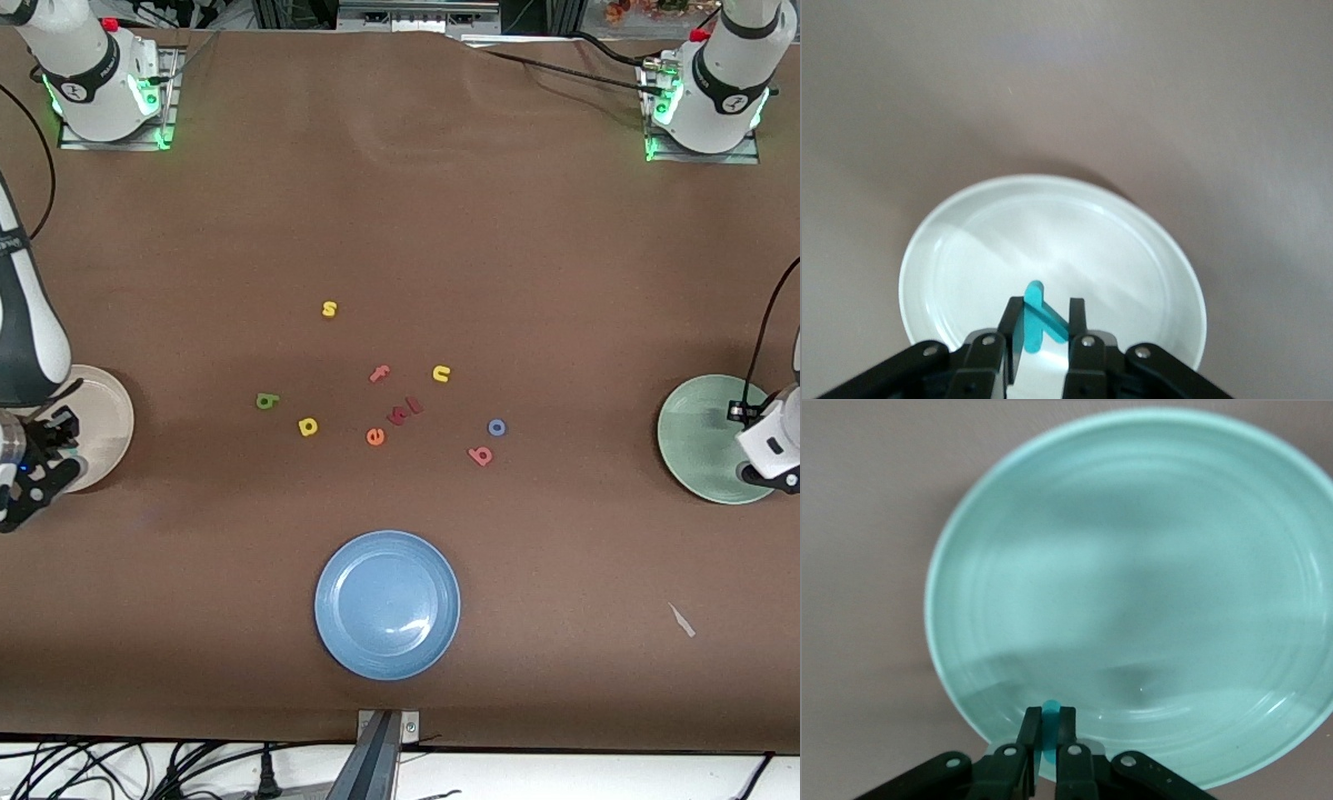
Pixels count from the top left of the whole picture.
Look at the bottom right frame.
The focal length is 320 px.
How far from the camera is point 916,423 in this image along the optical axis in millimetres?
139

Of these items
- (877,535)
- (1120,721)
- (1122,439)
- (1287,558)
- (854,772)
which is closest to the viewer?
(1122,439)

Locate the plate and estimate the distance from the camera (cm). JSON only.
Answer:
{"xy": [1134, 567], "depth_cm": 15.4}

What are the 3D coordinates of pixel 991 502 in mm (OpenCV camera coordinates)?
(-32, -42, 133)

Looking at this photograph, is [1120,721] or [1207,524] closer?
[1207,524]

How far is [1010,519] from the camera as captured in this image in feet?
0.471

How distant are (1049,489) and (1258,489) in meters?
0.085

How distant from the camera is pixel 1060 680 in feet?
0.601

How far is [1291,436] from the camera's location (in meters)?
0.130

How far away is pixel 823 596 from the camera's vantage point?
17.9cm

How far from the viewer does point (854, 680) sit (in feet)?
0.662

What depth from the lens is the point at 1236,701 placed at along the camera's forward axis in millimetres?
175

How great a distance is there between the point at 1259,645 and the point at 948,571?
6.17 inches

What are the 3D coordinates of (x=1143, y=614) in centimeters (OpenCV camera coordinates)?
(3.7, 0.5, 16.3)

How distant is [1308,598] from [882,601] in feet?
0.704

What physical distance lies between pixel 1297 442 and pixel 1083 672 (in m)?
0.144

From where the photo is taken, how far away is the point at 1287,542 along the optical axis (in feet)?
0.448
